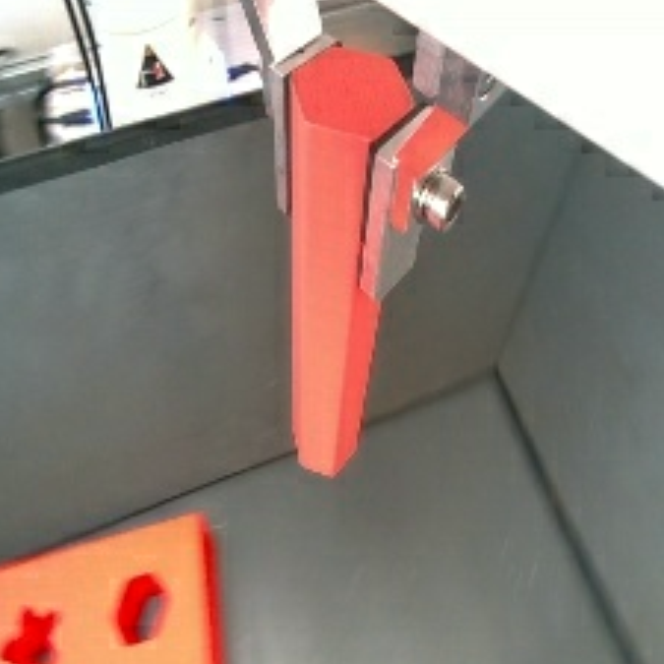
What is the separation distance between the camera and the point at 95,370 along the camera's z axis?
0.343m

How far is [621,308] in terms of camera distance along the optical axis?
0.368m

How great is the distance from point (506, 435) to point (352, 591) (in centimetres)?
17.2

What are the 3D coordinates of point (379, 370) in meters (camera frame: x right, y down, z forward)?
(0.040, 0.025, 0.404)

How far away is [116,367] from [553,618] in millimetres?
362

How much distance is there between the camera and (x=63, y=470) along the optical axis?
0.350 metres

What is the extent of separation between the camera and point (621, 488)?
14.08 inches

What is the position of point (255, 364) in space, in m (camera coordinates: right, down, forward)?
(-0.063, 0.020, 0.375)

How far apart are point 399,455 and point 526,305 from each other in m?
0.155

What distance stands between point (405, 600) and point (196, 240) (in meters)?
0.262

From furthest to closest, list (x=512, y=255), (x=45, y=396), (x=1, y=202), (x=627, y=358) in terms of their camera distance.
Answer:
(x=512, y=255) → (x=627, y=358) → (x=45, y=396) → (x=1, y=202)

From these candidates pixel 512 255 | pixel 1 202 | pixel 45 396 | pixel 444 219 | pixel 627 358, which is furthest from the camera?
pixel 512 255

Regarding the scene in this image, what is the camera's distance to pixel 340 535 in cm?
37.7

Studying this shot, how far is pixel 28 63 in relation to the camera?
0.639 meters

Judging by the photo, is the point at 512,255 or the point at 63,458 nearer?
the point at 63,458

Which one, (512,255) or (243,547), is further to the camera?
(512,255)

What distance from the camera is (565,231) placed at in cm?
40.8

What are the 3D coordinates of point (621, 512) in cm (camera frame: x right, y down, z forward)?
(21.7, 10.2, 35.6)

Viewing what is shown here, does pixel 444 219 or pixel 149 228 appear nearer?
pixel 444 219

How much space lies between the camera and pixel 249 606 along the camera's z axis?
0.352 metres

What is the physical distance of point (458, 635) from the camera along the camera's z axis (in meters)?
0.349

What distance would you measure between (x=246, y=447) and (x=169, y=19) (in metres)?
0.311

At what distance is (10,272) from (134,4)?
21.3 cm
